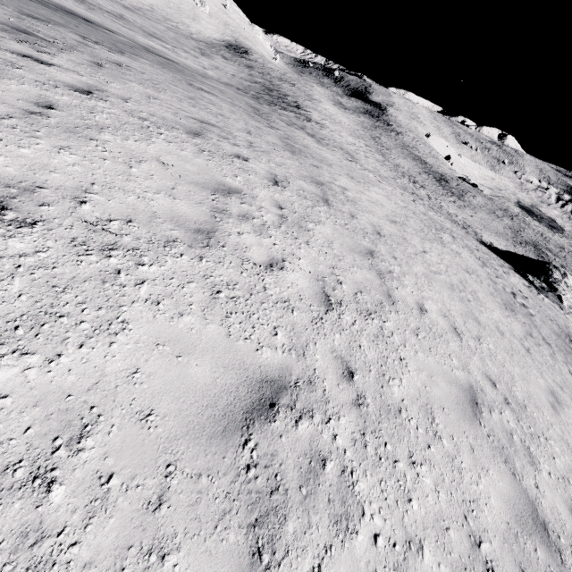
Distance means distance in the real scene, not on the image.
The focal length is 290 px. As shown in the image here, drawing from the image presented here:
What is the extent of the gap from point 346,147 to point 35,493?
3919 centimetres

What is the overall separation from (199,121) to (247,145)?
4.87 ft

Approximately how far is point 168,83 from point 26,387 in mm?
11171

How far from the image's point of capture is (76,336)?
2336 mm

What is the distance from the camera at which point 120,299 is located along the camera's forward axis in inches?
109

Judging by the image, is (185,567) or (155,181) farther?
(155,181)

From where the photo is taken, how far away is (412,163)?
69500 mm

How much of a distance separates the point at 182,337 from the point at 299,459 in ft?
5.23

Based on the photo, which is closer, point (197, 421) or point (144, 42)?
point (197, 421)

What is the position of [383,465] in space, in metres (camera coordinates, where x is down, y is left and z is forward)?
(1.92, -1.05, 3.06)

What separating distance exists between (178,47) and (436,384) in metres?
56.1

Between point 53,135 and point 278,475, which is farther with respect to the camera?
point 53,135

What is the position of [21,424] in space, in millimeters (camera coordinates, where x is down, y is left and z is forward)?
(877, 1682, 1815)

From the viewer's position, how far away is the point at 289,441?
268cm

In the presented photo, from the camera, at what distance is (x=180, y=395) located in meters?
2.45

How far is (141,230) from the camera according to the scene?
3.56 m

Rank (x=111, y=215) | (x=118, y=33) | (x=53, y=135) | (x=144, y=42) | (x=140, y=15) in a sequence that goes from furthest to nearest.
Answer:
(x=140, y=15)
(x=144, y=42)
(x=118, y=33)
(x=53, y=135)
(x=111, y=215)

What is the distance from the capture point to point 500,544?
3.14 metres

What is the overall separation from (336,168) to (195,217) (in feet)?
41.5

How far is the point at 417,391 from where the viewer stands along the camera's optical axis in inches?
171

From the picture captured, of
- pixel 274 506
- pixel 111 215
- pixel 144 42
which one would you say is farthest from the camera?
pixel 144 42

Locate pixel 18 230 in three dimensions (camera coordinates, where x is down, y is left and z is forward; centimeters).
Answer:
(-53, 253, 270)

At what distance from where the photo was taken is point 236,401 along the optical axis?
2.69 meters
